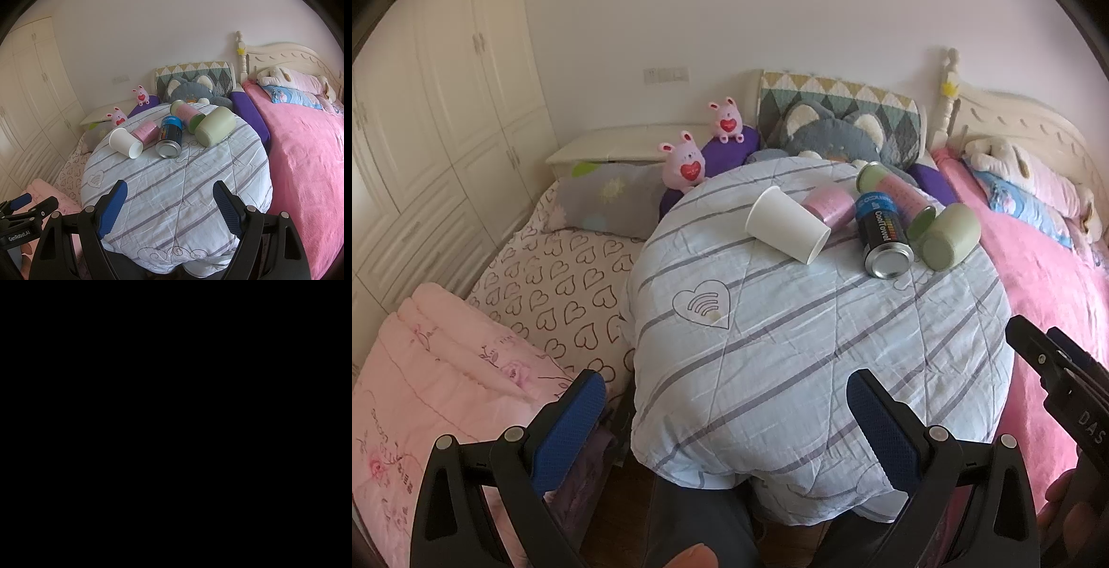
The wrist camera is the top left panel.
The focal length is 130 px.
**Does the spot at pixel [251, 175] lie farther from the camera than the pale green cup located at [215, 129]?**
Nope

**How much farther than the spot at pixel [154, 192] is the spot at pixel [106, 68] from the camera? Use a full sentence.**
Relative to the spot at pixel [154, 192], the spot at pixel [106, 68] is further back by 97.9 centimetres.

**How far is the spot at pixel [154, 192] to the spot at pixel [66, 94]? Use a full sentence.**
The 3D distance between the spot at pixel [154, 192] and the spot at pixel [66, 94] comes to 210.2 centimetres.

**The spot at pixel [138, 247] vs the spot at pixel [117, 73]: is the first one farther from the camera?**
Nope

